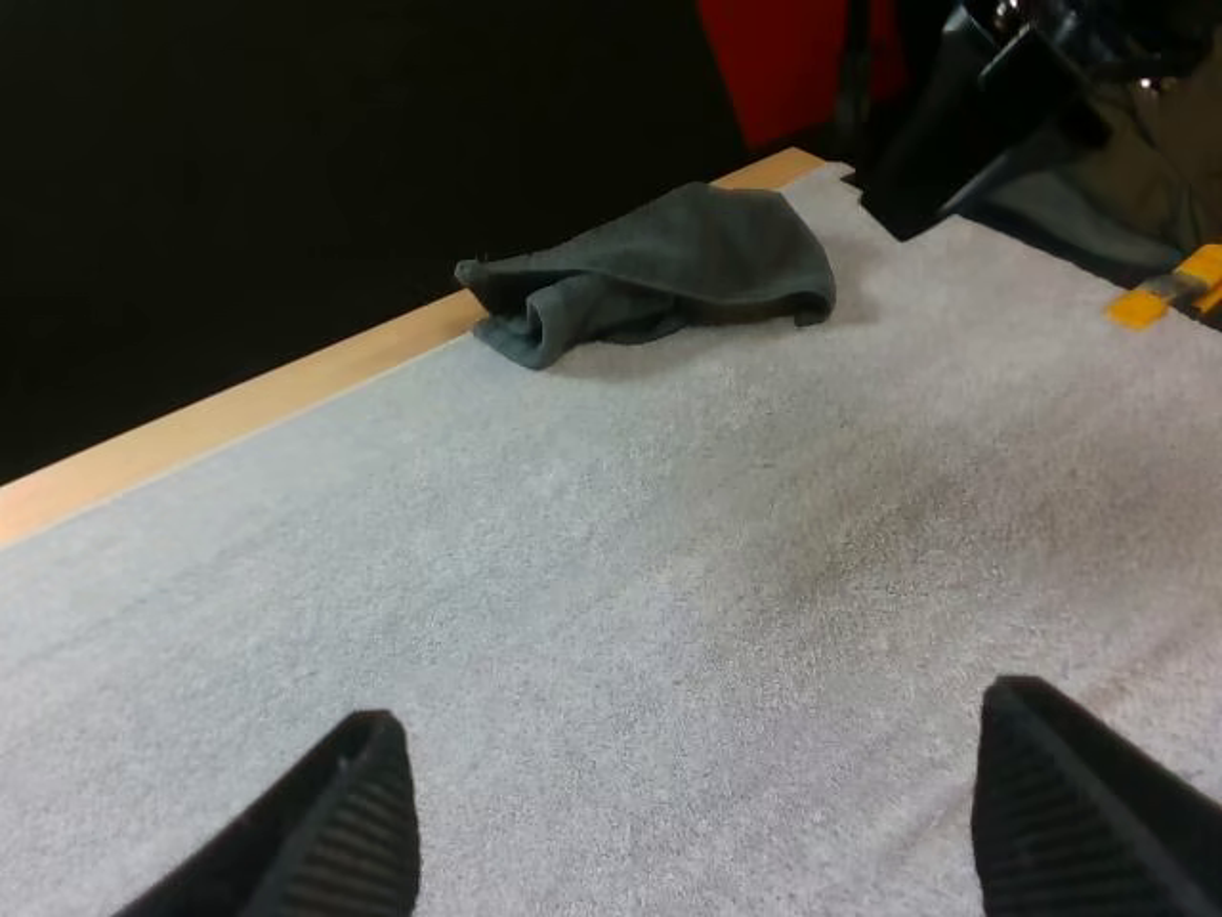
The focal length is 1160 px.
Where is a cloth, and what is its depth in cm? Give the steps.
Location: (711, 256)
Endpoints: (480, 298), (817, 242)
Size in pixels = √((817 - 480)² + (298 - 242)²) = 342 px
Real size ≈ 22.5 cm
Distance = focal length · real size / size in pixels = 1160 · 22.5 / 342 = 76.3 cm
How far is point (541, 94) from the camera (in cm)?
87.9
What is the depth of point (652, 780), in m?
0.49
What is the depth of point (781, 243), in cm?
76.0
